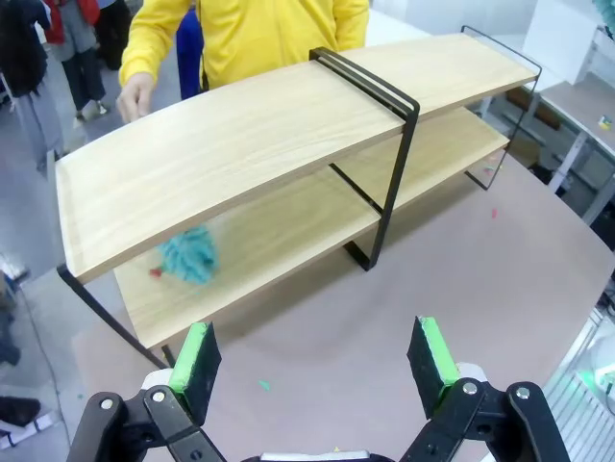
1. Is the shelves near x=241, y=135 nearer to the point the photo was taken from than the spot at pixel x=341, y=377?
yes
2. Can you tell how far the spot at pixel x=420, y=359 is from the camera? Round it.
0.12 m
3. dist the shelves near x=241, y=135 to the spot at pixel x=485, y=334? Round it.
0.55 m
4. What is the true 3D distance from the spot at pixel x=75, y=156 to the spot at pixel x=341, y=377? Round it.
0.51 m
